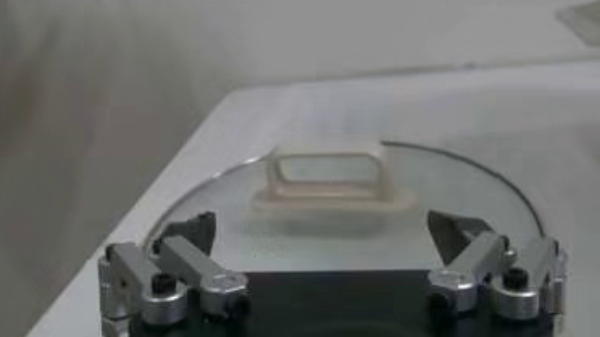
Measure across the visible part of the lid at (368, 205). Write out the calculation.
Actual size ≈ 28.3 cm
Endpoints: (169, 210), (527, 202)
Size in pixels = sqrt((527 - 169)^2 + (210 - 202)^2) = 358 px
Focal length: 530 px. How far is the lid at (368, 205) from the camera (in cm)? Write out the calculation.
Depth = focal length * actual size / size in pixels = 530 * 28.3 / 358 = 41.9 cm
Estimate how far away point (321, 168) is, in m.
0.418
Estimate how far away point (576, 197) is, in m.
0.391
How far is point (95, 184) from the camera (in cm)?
85.0
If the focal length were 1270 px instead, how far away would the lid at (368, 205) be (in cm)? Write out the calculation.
Depth = focal length * actual size / size in pixels = 1270 * 28.3 / 358 = 100.4 cm
